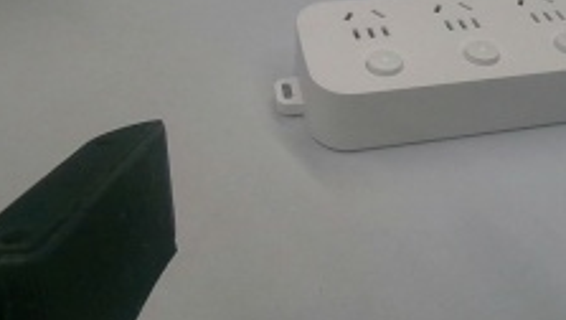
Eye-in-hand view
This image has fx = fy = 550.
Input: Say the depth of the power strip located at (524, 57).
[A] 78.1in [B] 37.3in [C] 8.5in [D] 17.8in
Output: C
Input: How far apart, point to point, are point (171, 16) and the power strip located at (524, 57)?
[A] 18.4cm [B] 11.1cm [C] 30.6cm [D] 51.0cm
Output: A
